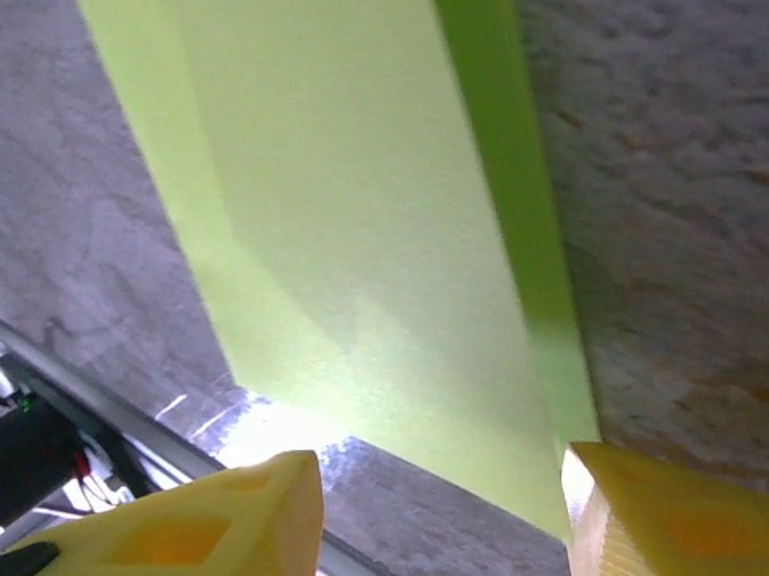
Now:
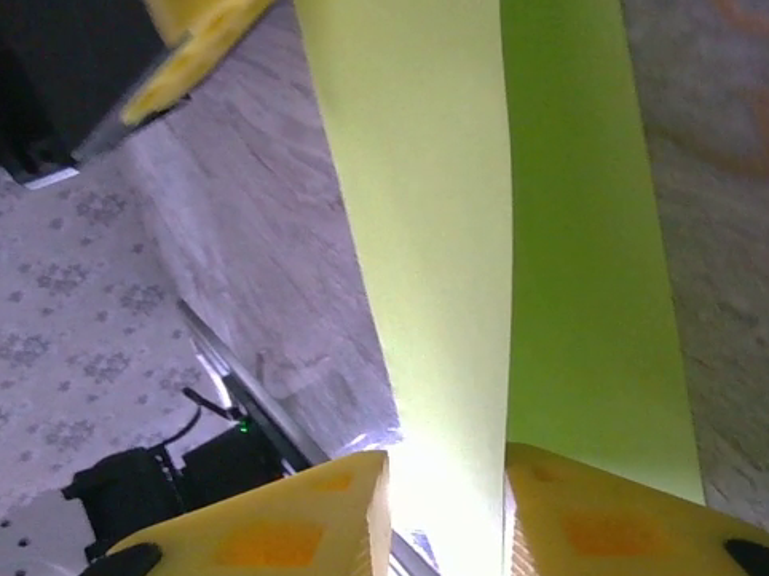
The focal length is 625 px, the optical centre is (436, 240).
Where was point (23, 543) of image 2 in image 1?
out of view
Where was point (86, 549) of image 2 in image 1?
out of view
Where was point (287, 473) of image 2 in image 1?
[88, 446]
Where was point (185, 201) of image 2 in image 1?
out of view
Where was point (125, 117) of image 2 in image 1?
out of view
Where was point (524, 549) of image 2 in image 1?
on the gripper
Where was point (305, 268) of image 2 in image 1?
[39, 119]
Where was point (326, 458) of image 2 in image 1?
[124, 404]
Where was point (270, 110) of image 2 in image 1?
out of view
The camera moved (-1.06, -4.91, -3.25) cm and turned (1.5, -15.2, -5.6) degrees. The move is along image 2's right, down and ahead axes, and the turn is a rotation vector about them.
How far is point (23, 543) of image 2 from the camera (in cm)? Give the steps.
Same point in image 1: out of view, so can't triangulate
Estimated depth ~ 38.1 cm
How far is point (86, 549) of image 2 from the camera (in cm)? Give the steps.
Same point in image 1: out of view, so can't triangulate
Estimated depth ~ 39.7 cm
